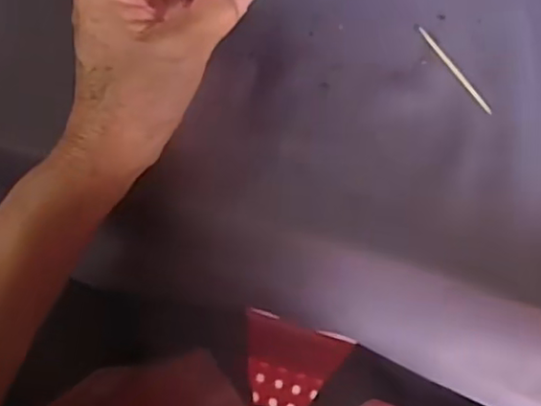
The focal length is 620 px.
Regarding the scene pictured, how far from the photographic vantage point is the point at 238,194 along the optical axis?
33.5cm

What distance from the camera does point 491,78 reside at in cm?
34.9

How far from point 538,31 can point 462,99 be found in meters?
0.061

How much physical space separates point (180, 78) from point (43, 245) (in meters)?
0.098

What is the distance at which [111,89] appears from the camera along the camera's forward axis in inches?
10.62

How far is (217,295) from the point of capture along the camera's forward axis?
37.6 centimetres

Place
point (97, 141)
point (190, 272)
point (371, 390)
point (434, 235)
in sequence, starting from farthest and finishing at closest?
point (371, 390) > point (190, 272) > point (434, 235) > point (97, 141)

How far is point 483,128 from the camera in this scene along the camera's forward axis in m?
0.343

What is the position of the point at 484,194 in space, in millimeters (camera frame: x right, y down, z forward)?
(111, -5, 332)

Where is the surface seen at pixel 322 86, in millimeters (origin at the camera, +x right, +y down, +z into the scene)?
(28, -64, 340)

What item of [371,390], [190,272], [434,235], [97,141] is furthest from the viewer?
[371,390]

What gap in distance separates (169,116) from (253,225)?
0.087 metres

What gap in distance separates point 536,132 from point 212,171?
6.96 inches

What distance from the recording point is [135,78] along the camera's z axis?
0.873 feet

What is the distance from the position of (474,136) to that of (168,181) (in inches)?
6.60

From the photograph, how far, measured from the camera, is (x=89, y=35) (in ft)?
0.887

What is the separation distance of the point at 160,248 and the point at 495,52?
221mm

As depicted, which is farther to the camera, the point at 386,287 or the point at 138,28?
the point at 386,287

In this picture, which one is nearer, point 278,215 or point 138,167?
point 138,167

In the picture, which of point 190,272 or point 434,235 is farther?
point 190,272

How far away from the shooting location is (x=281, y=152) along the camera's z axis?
331 millimetres

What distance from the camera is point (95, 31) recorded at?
269 mm

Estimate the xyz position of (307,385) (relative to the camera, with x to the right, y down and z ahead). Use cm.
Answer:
(3.1, 15.5, 53.6)
